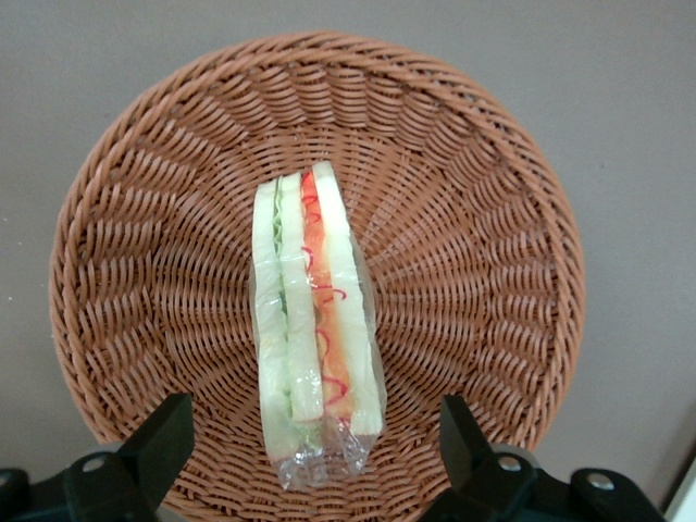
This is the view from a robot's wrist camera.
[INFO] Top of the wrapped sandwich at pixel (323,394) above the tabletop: 0.136 meters
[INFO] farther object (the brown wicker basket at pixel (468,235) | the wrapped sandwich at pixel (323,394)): the brown wicker basket
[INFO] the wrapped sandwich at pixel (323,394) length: 0.149 meters
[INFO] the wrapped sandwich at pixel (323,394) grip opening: 0.052 meters
